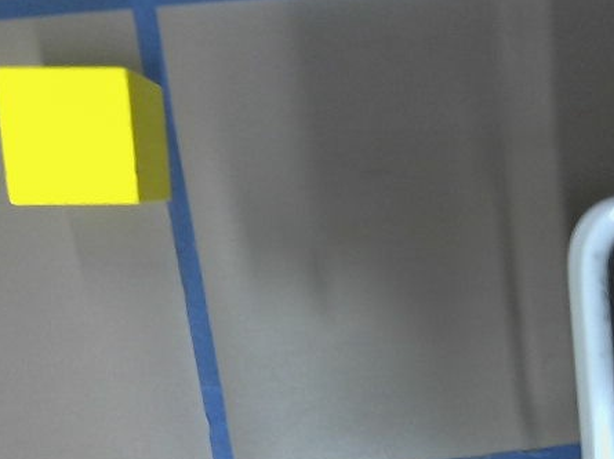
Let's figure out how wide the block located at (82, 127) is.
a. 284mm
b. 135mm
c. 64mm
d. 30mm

c

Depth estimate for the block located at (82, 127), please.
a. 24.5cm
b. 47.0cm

a

